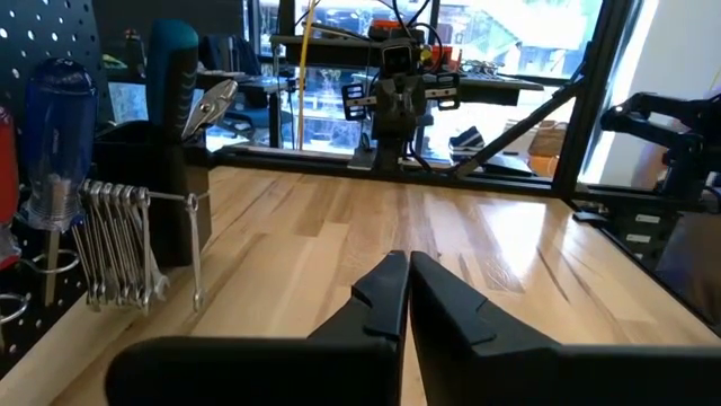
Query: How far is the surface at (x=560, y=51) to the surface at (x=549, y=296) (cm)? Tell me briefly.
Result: It's about 331.6 cm.
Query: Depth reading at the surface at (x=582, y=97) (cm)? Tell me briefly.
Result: It's 67.1 cm away.
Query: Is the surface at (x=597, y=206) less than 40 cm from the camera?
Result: no
